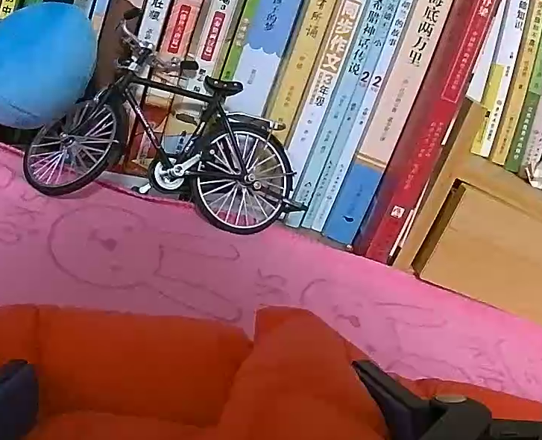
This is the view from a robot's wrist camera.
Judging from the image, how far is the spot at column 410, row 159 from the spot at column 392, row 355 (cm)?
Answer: It comes to 12.5 cm.
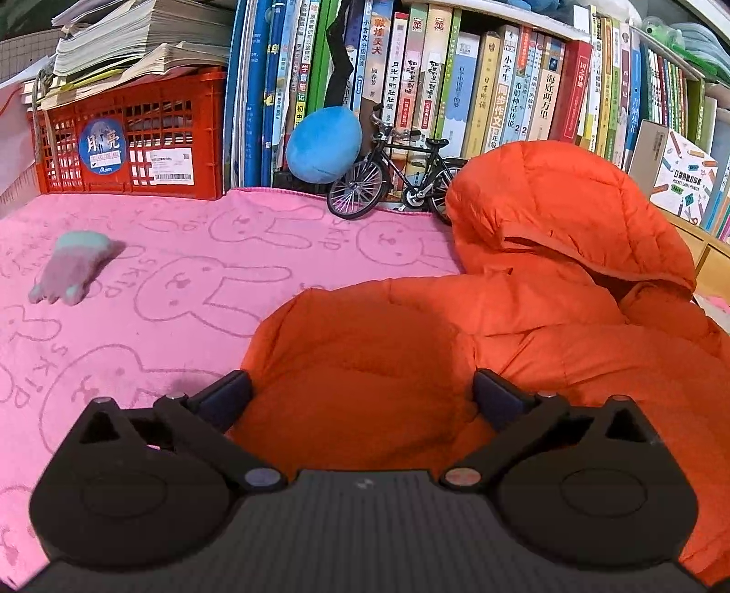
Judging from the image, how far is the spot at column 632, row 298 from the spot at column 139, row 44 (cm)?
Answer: It comes to 46.2 cm.
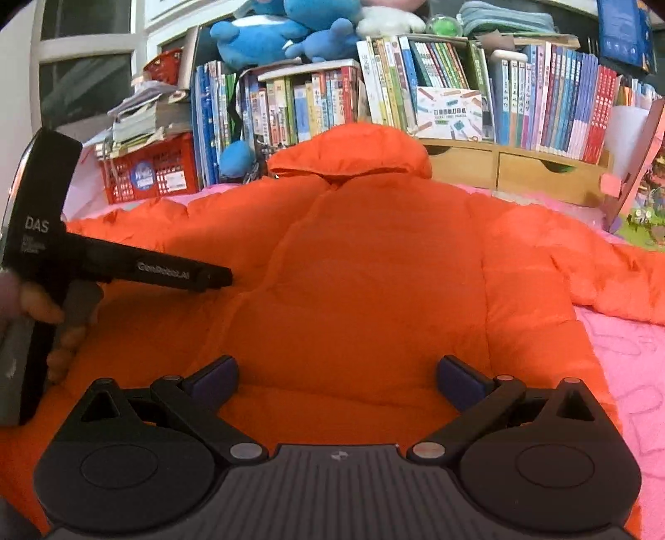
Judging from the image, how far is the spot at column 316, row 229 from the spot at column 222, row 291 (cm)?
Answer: It comes to 11.1 cm.
